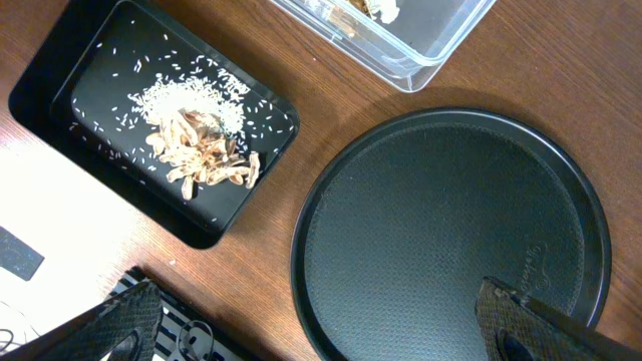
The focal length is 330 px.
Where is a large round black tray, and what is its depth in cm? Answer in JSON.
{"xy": [451, 231], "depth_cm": 38.5}
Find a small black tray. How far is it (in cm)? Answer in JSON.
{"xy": [60, 111], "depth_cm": 38.1}
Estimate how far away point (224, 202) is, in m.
0.39
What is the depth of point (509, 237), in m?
0.38
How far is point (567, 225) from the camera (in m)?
0.38
